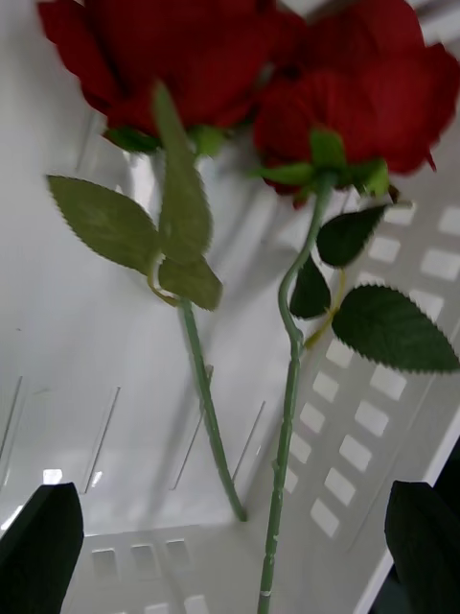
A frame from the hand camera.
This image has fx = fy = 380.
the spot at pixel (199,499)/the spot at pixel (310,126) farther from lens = The spot at pixel (199,499)
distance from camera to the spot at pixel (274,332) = 25 cm
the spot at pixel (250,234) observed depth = 22 cm
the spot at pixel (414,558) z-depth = 9 cm
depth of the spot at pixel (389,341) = 16 cm
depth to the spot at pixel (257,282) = 23 cm
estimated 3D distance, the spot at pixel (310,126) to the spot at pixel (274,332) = 14 cm
